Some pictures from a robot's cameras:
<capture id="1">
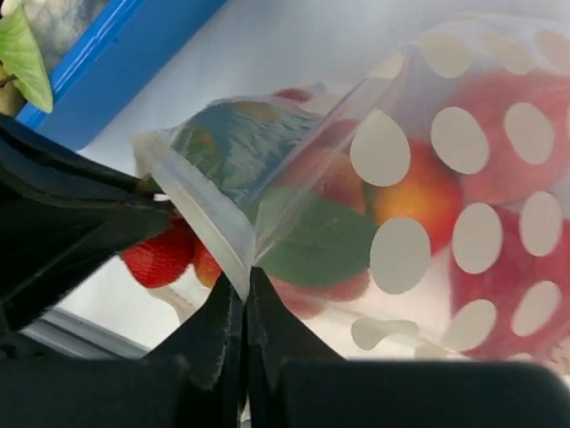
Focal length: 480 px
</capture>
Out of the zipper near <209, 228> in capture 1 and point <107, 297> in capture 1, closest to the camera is the zipper near <209, 228> in capture 1.
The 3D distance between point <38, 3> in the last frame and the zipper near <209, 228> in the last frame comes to 0.271 m.
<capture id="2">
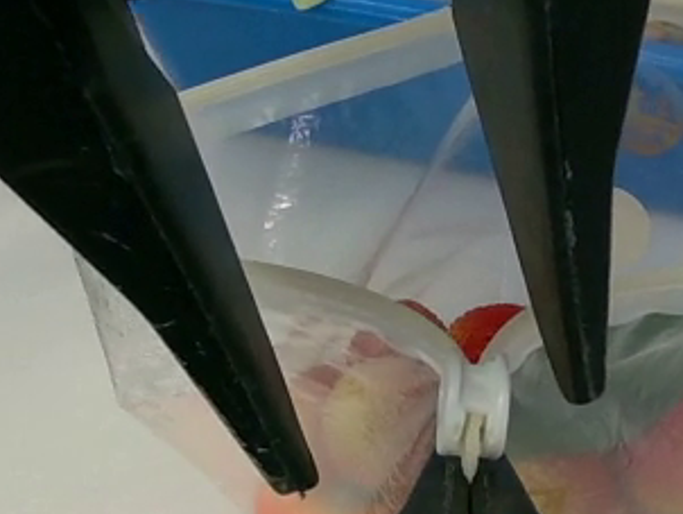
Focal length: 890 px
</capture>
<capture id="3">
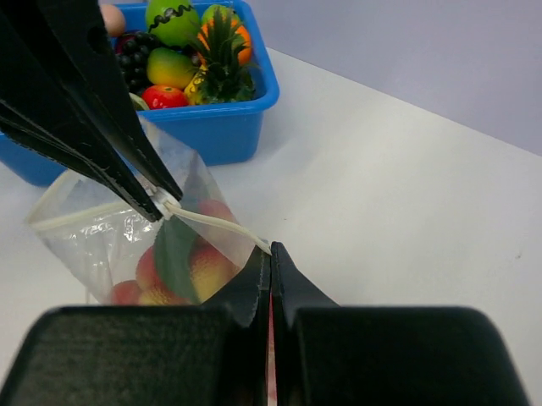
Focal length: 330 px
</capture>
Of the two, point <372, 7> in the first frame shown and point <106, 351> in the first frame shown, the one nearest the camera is point <372, 7> in the first frame shown.
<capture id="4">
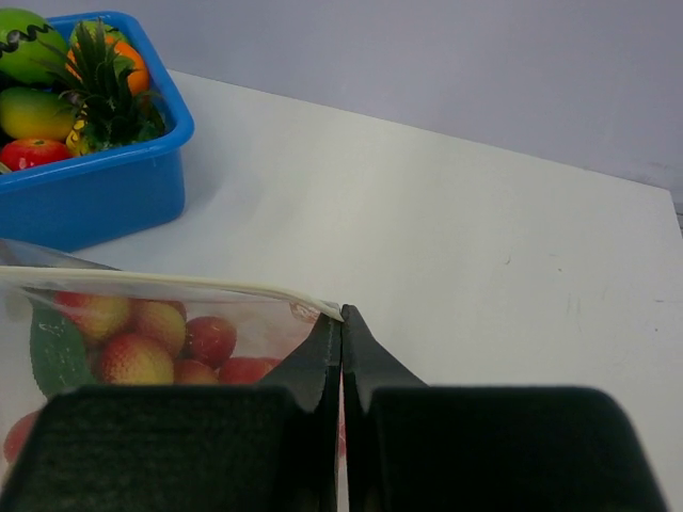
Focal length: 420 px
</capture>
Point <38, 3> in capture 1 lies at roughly 0.316 m from the camera.
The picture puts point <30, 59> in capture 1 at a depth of 0.311 m.
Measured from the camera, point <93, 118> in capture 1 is 0.405 m away.
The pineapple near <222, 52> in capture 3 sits 0.395 m from the camera.
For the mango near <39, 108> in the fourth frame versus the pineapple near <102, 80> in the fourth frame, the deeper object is the mango.
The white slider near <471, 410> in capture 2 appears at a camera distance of 0.126 m.
